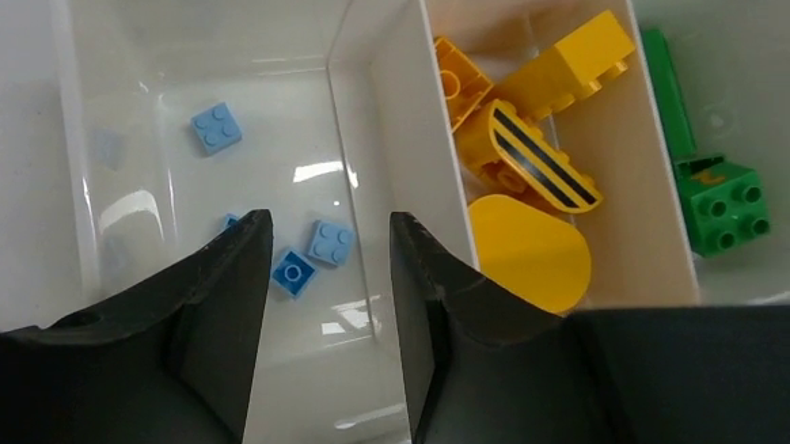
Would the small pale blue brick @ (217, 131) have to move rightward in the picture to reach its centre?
Yes.
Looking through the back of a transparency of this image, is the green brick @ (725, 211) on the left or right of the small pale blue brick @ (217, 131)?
Left.
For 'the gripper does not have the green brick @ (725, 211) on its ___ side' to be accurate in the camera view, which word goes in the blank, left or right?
Left.
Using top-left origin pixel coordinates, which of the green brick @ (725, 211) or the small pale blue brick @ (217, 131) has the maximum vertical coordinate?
The green brick.
